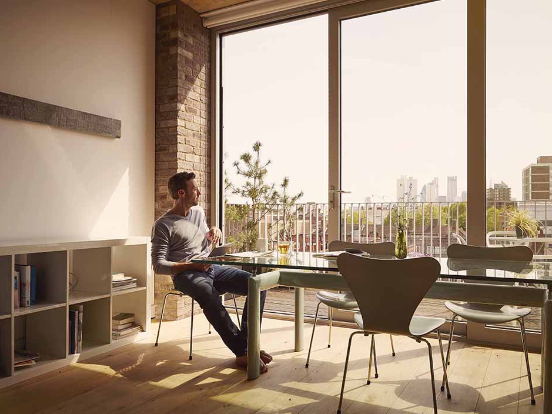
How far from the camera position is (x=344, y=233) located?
421 centimetres

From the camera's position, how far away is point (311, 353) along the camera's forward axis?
332 cm

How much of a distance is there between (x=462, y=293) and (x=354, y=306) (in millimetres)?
717

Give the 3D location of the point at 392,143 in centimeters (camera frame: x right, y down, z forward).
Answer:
(110, -60, 441)

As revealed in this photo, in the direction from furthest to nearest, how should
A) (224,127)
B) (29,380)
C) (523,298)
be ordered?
(224,127)
(29,380)
(523,298)

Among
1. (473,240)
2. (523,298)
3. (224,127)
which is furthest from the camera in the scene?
(224,127)

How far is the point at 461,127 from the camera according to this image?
3648 millimetres

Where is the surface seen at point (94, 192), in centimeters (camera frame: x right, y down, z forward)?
(-145, -11, 384)

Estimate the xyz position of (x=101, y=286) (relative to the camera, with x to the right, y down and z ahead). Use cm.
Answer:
(-125, 57, 344)

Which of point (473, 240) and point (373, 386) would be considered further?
point (473, 240)

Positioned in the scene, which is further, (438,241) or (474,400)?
(438,241)

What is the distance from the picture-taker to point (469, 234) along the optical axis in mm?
3559

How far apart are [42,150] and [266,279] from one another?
1.87 meters

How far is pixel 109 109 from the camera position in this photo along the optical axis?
3.99 m

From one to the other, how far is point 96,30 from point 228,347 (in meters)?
2.72

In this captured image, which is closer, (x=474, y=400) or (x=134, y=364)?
(x=474, y=400)

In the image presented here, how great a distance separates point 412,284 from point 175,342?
2178mm

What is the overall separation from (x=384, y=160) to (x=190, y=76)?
2001 mm

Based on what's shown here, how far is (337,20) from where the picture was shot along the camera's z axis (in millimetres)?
4069

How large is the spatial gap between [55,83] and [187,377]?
2309 millimetres

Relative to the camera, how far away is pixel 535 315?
139 inches

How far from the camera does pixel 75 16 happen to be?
3.72 metres

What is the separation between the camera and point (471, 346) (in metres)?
3.45
